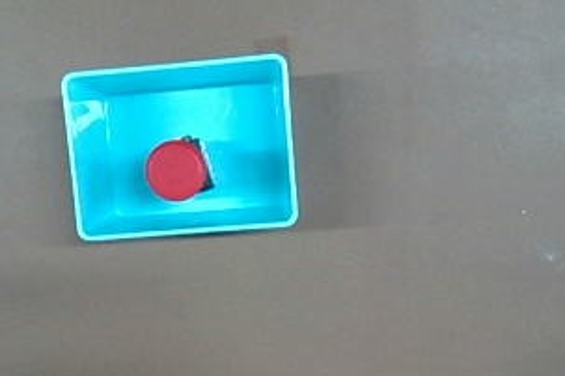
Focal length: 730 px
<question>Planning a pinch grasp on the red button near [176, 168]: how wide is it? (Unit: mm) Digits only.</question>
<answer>39</answer>
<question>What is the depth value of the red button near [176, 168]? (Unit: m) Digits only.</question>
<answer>0.45</answer>
